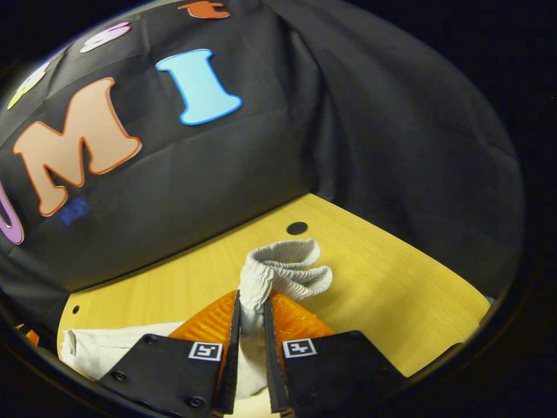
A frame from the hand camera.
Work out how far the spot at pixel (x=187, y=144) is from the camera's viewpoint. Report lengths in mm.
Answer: 389 millimeters.
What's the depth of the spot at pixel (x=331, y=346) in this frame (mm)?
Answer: 58 millimeters.
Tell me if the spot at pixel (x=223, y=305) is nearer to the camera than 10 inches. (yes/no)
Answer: Yes.
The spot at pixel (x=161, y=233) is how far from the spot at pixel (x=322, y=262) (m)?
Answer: 0.410 meters.
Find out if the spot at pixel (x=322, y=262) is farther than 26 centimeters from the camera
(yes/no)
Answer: Yes.
